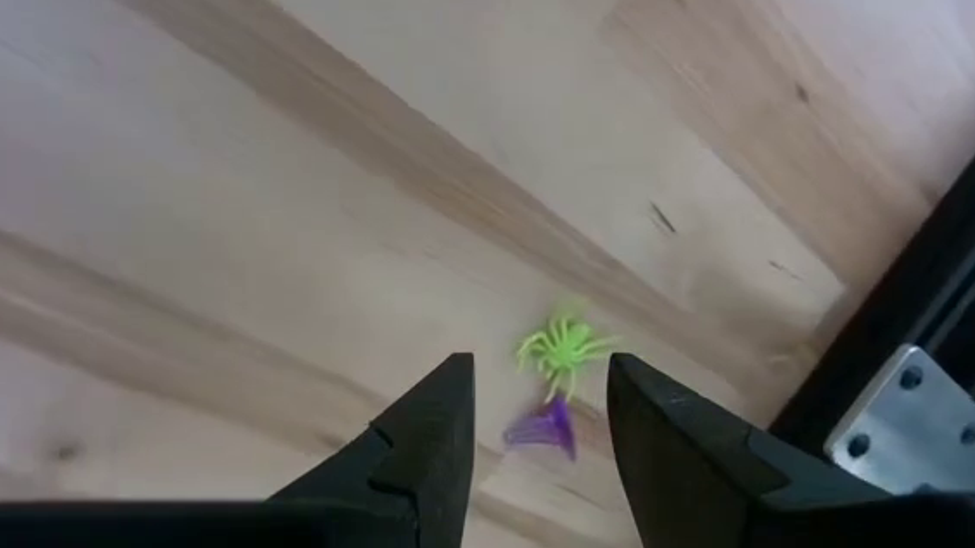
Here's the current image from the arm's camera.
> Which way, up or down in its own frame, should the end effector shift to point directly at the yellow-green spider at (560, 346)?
down
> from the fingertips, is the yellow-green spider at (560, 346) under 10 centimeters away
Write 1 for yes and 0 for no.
1
